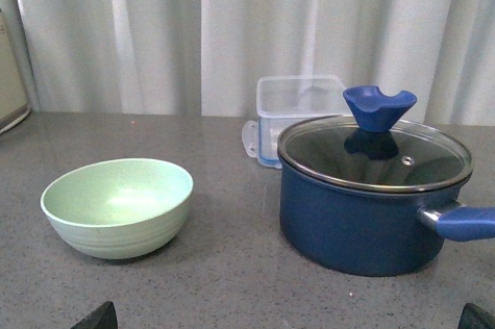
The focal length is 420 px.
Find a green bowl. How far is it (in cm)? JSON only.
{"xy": [115, 209], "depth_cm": 42.4}
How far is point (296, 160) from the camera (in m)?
0.338
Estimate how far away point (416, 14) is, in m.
0.615
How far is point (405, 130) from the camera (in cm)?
39.4
